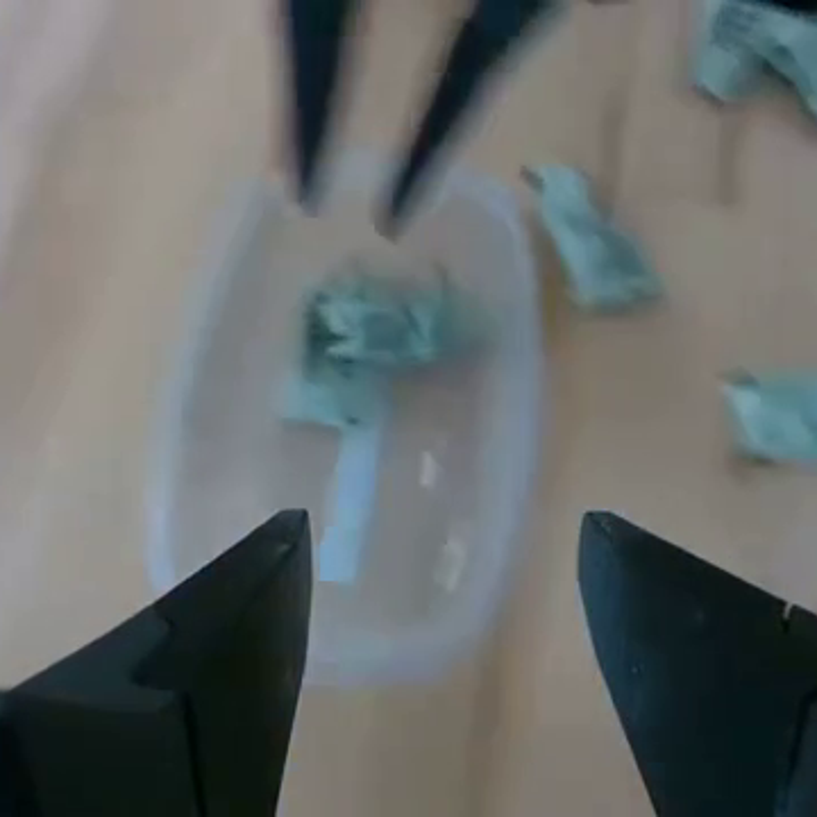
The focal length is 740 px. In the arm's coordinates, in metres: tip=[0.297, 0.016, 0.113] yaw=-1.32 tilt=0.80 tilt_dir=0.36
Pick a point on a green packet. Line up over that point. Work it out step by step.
Green packet: pixel (815, 418)
Going straight down, the gripper lands at: (463, 650)
Error right in the picture ≈ 0.103 m
Error up in the picture ≈ 0.059 m
Picture right, in the arm's axes = (cos(yaw), sin(yaw)) = (cos(-1.32), sin(-1.32)) = (0.248, -0.969)
Picture up, in the arm's axes = (-sin(yaw), cos(yaw)) = (0.969, 0.248)
Move = error right × picture right + error up × picture up = 0.103 × (0.248, -0.969) + 0.059 × (0.969, 0.248) = (0.083, -0.085) m
Target = tip + move = (0.297, 0.016) + (0.083, -0.085) = (0.380, -0.069) m
Length of the move = √(0.083² + (-0.085)²) = 0.119 m
Lined up already (within 0.02 m)? 0.119 ≥ 0.02, so no
